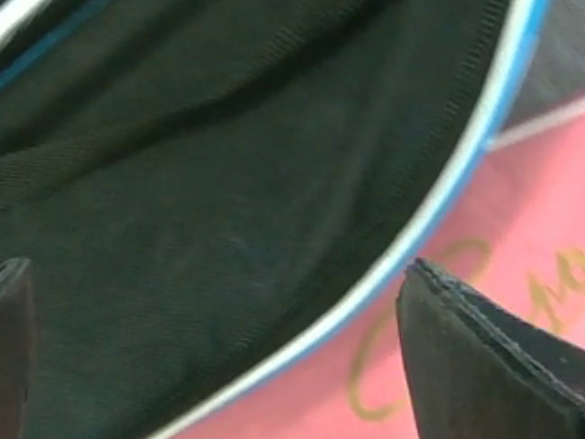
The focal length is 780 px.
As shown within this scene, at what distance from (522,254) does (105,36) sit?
153 mm

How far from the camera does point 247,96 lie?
251 millimetres

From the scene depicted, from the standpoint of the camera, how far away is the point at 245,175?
24.8 cm

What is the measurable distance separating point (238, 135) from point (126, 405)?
0.091m

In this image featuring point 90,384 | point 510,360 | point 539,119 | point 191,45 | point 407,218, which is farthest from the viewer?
point 539,119

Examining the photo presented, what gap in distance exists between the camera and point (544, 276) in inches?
10.26

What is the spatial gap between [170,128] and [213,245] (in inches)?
1.64

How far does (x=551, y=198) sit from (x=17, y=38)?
0.597ft

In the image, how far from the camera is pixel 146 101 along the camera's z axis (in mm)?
250

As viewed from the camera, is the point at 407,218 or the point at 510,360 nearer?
the point at 510,360

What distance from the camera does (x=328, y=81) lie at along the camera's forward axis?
24.9 cm

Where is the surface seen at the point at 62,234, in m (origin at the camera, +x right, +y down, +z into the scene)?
(-0.075, 0.005, 0.247)

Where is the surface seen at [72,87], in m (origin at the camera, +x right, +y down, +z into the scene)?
(-0.071, -0.043, 0.244)

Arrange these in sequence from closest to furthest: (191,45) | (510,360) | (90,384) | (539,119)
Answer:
(510,360) < (90,384) < (191,45) < (539,119)

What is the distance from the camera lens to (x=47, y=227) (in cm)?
24.7

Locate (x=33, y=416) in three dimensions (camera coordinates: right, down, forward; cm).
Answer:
(-7.6, 5.8, 22.4)

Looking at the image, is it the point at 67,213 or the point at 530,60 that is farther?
the point at 530,60

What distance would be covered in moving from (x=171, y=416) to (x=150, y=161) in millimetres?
82

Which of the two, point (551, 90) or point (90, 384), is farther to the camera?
point (551, 90)

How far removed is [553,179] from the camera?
27.2cm

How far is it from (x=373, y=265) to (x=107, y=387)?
0.087 meters

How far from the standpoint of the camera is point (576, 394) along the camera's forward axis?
8.6 centimetres

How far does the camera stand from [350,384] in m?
0.249
